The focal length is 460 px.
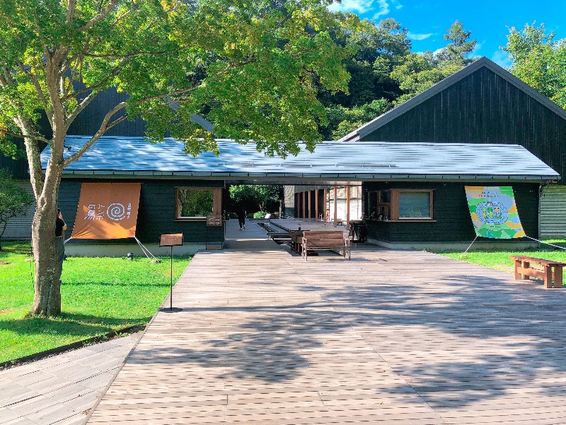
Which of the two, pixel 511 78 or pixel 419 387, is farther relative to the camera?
pixel 511 78

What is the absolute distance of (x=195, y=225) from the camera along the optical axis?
637 inches

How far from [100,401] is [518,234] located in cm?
1640

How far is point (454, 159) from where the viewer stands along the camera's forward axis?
18.3 m

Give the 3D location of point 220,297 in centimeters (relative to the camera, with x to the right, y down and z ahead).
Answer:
(-112, 152, 816)

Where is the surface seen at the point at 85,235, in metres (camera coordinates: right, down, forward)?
(-6.62, 0.77, 15.30)

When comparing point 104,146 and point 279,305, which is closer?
point 279,305

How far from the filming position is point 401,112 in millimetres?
21125

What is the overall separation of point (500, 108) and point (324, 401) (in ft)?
69.2

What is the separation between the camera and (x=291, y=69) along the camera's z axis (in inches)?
286

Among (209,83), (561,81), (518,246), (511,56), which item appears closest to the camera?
(209,83)

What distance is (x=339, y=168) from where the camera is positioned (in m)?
16.8

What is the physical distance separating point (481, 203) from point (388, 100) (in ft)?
124

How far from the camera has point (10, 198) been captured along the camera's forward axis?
57.4 ft

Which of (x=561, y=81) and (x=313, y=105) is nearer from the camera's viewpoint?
(x=313, y=105)

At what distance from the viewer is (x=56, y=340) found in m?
6.36

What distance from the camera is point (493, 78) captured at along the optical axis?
70.6 ft

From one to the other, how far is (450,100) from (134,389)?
20564mm

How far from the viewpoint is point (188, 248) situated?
1603 centimetres

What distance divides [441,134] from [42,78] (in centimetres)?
1717

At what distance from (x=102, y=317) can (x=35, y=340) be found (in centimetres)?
125

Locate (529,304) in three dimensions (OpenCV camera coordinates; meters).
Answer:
(4.15, 1.55, 7.65)

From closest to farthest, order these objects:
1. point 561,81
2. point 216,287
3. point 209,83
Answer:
point 209,83 < point 216,287 < point 561,81
